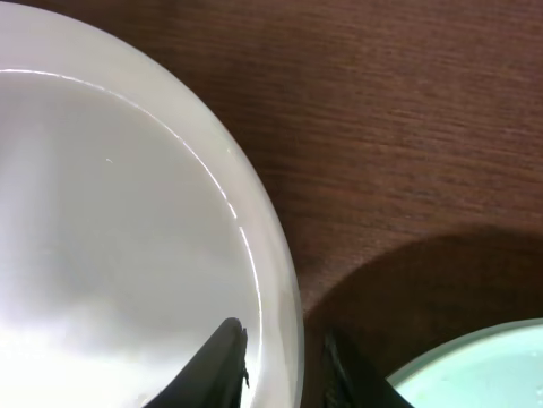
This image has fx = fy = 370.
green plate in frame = Yes.
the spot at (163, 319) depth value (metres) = 0.121
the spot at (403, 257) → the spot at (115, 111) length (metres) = 0.111
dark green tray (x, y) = Not in this picture.
